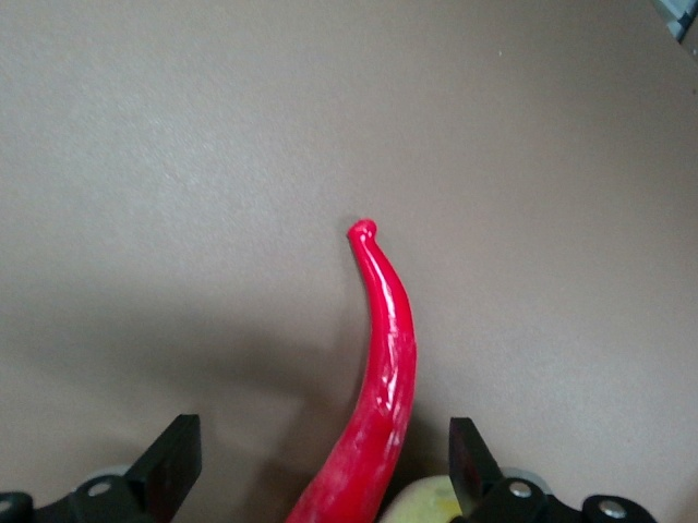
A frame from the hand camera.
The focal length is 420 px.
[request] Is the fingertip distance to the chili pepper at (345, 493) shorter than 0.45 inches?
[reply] no
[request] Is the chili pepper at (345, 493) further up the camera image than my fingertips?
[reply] no
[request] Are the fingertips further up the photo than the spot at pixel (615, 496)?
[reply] yes
